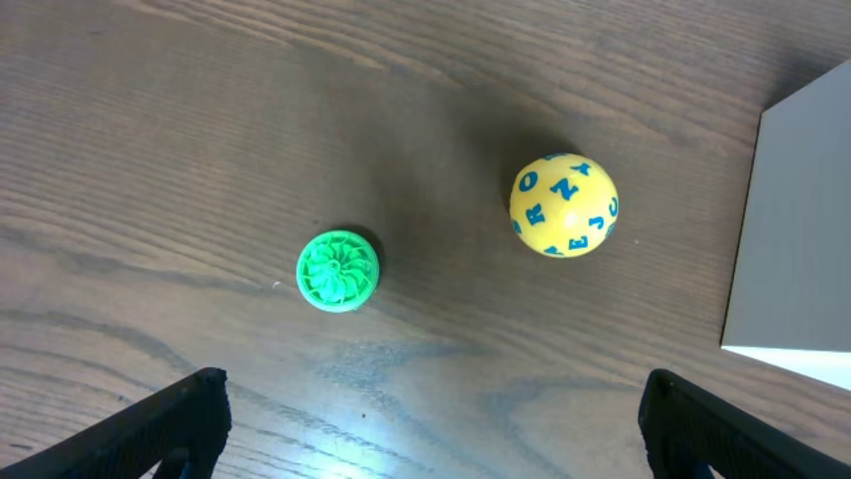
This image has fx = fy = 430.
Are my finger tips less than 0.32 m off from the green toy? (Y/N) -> Y
